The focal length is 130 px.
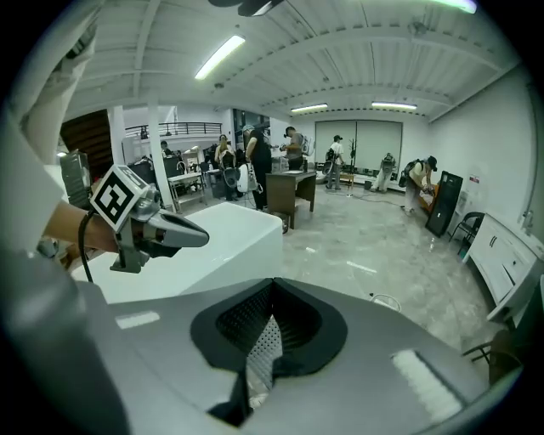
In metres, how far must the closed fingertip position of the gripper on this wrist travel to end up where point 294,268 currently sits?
1.128

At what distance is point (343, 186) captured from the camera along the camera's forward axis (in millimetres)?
4222

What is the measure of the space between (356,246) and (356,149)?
439.5cm

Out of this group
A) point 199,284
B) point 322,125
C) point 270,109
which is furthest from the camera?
point 322,125

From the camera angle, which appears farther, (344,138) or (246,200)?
(344,138)

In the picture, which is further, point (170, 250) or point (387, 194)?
point (387, 194)

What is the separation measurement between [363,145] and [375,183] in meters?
1.616

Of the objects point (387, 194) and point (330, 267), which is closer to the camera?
point (330, 267)

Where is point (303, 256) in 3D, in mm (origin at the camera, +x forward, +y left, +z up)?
(1273, -292, -435)

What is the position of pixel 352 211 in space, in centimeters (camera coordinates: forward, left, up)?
(220.8, -145.1, 4.6)

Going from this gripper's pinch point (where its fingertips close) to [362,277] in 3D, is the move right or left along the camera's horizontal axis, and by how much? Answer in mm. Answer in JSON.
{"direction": "right", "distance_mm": 782}

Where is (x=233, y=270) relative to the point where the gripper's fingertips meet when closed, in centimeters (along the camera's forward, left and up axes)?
(43.0, 18.6, -20.3)

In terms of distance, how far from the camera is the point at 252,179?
185.6cm

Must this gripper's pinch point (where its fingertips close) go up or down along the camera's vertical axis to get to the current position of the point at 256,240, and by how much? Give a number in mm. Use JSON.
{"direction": "down", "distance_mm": 77}

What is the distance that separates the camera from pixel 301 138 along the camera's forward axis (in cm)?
232.1

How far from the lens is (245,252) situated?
22.71 inches

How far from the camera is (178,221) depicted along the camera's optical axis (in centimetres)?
21.7

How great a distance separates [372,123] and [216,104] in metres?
5.007

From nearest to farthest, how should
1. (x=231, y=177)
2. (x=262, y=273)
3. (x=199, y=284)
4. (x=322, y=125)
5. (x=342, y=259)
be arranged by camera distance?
(x=199, y=284), (x=262, y=273), (x=342, y=259), (x=231, y=177), (x=322, y=125)

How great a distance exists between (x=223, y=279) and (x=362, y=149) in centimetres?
548.7

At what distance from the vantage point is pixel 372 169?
12.939 ft

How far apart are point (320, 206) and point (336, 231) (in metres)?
1.001

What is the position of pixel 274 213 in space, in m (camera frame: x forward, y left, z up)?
(1.838, 0.011, 0.011)

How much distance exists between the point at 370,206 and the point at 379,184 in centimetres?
156.6

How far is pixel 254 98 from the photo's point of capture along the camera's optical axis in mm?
2929

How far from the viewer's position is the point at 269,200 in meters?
1.809

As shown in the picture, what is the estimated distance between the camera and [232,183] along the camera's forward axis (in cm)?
276.2
